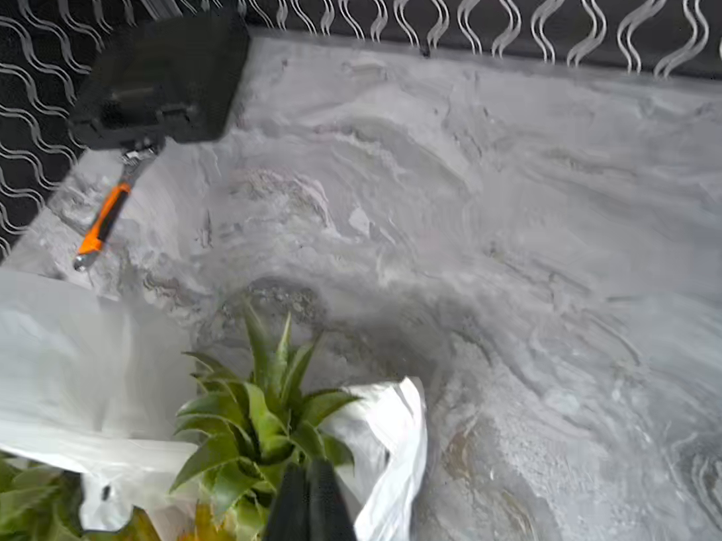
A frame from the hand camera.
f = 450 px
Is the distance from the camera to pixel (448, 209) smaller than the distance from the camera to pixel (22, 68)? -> yes
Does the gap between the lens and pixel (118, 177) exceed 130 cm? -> no
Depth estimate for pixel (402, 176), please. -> roughly 48.8 cm
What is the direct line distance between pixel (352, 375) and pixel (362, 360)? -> roughly 1.6 cm
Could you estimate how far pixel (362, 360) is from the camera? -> roughly 41.3 cm
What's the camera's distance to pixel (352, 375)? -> roughly 40.9 cm
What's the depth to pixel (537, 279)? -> roughly 41.2 cm
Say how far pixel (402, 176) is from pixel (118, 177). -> roughly 40.4 cm
